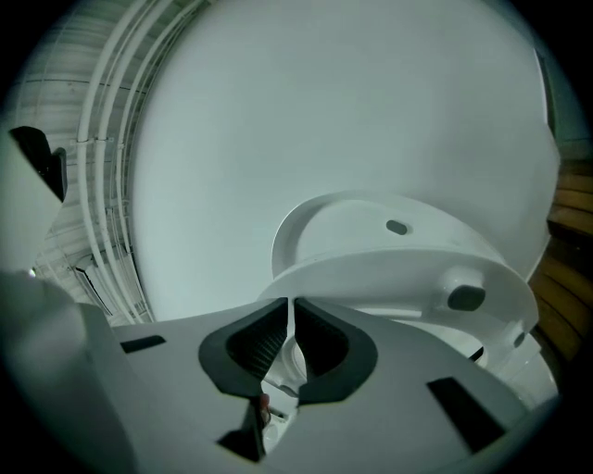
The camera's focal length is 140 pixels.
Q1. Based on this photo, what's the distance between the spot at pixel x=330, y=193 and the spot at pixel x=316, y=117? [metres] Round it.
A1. Around 0.19 m.

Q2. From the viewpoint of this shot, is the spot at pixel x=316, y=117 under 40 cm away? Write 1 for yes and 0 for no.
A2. 1

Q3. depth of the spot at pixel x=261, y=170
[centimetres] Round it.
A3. Around 33 cm.

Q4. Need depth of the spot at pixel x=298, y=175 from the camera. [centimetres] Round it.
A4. Around 30 cm.

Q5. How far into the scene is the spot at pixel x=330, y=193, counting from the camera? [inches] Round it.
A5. Around 10 in.

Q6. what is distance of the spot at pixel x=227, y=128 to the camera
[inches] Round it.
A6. Around 13 in.

